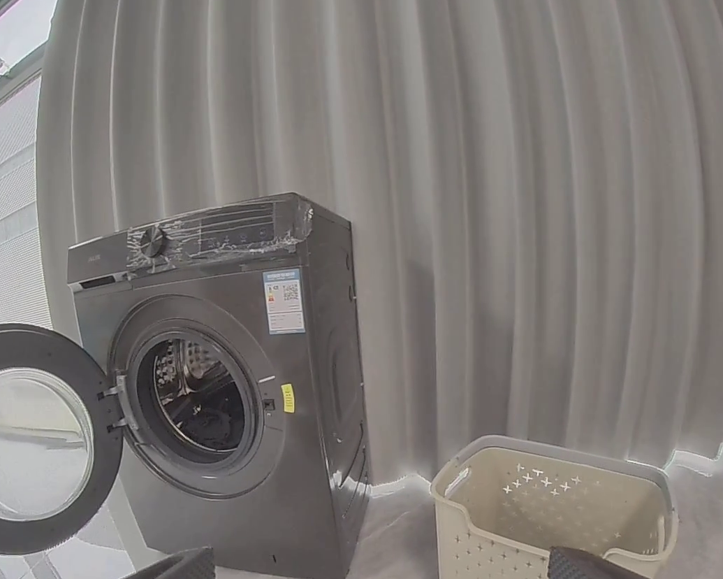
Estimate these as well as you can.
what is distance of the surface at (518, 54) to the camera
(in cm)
about 90.6 centimetres
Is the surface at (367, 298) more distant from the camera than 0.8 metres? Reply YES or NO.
YES
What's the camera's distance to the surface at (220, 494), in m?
about 0.690 metres
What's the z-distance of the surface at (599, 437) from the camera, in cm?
about 94.7 centimetres
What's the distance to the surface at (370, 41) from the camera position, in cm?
about 98.8 centimetres
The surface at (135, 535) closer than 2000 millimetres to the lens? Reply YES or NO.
YES
